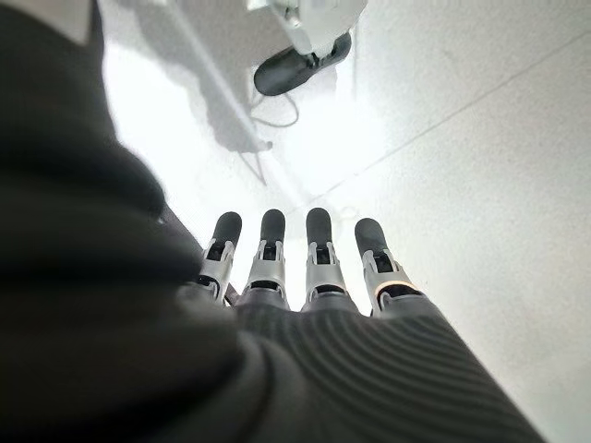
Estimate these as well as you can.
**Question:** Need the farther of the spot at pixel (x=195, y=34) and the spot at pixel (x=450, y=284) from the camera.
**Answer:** The spot at pixel (x=450, y=284)

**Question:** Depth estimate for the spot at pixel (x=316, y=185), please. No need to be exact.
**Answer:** 55 centimeters

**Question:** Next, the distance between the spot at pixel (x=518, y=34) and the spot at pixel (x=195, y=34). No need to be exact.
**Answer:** 55 centimeters

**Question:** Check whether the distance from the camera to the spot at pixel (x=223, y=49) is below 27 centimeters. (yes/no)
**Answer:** No

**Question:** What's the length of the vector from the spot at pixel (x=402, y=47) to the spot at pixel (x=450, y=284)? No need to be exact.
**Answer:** 47 centimeters

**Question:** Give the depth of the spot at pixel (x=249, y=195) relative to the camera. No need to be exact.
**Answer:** 57 centimeters

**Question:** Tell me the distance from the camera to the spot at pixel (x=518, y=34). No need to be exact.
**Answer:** 43 centimeters

